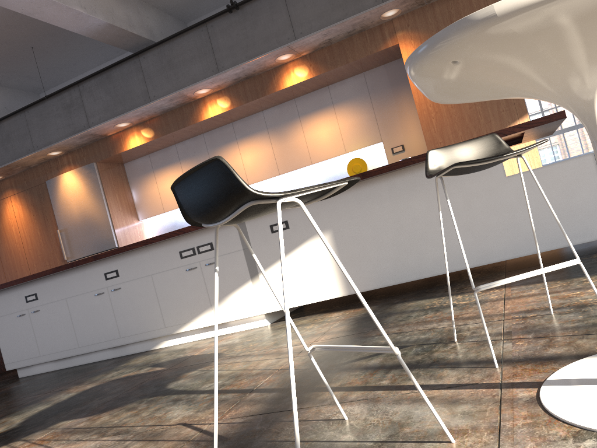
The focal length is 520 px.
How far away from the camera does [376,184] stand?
12.5 feet

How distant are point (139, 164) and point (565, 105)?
7231 mm

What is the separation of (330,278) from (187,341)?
1.50m

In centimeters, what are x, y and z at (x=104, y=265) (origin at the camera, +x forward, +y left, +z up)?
(473, 198, -27)

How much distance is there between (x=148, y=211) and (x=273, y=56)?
321 cm

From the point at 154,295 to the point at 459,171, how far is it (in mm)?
3358

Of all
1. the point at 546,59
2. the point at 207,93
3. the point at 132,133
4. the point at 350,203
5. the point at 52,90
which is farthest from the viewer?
the point at 52,90

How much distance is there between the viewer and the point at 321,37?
224 inches

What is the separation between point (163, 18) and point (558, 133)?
10804 mm

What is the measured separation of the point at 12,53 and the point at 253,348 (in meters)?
5.85

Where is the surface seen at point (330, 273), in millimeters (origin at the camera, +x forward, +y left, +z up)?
(3981, -76, -293)

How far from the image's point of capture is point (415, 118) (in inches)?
247

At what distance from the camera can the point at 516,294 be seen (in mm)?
2857

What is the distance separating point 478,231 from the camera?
3.58m

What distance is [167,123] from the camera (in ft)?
22.4

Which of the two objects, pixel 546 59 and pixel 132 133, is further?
pixel 132 133

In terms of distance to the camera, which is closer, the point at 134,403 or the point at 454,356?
the point at 454,356

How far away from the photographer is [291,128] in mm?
6824

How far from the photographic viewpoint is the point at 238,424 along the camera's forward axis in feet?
6.28

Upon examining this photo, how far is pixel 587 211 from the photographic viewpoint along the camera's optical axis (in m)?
3.34

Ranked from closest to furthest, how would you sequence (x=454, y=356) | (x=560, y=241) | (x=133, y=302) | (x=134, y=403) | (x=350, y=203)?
(x=454, y=356), (x=134, y=403), (x=560, y=241), (x=350, y=203), (x=133, y=302)

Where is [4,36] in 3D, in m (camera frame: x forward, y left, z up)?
(6.32, 3.86, 2.43)

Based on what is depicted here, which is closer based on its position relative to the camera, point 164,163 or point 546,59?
point 546,59
